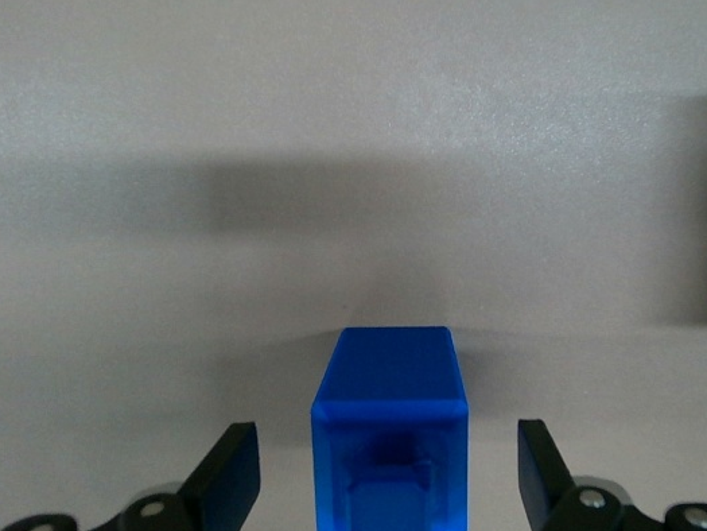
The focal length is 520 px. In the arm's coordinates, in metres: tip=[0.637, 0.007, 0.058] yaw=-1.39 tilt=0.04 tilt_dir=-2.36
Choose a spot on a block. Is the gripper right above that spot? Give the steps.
Block: at (389, 413)
Where the gripper would land: (392, 424)
Offset right in the picture ≈ 0.000 m
Offset up in the picture ≈ 0.006 m
Picture right, in the arm's axes = (cos(yaw), sin(yaw)) = (cos(-1.39), sin(-1.39)) = (0.180, -0.984)
Picture up, in the arm's axes = (-sin(yaw), cos(yaw)) = (0.984, 0.180)
Move = offset right × picture right + offset up × picture up = 0.000 × (0.180, -0.984) + 0.006 × (0.984, 0.180) = (0.006, 0.001) m
Target = tip + move = (0.637, 0.007) + (0.006, 0.001) = (0.643, 0.008) m
Length of the move = √(0.006² + 0.001²) = 0.006 m
Lined up (within 0.02 m)? 0.006 < 0.02, so yes
